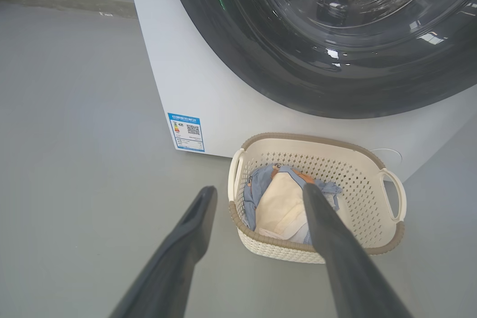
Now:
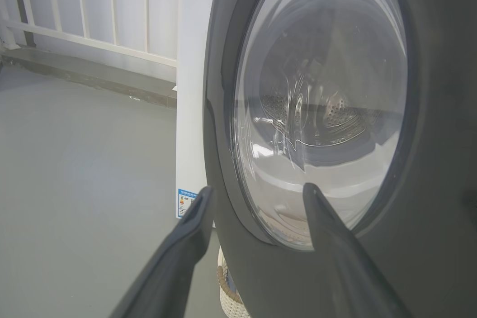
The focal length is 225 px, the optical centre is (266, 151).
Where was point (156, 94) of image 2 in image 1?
[130, 4]
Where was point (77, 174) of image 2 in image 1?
[55, 113]
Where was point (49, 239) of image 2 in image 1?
[38, 189]
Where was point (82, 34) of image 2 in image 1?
out of view
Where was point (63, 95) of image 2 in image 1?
[23, 23]
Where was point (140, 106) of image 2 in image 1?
[114, 23]
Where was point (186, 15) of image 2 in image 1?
out of view
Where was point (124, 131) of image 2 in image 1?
[100, 55]
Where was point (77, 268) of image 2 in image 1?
[75, 215]
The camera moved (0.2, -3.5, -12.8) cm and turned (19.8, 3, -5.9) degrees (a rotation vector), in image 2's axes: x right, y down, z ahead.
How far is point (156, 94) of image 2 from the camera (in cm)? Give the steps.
Same point in image 1: (130, 4)
Lens distortion: too large to triangulate
Estimated depth ≈ 119.3 cm
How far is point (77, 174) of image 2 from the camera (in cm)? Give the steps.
Same point in image 1: (55, 113)
Lens distortion: too large to triangulate
Estimated depth ≈ 67.4 cm
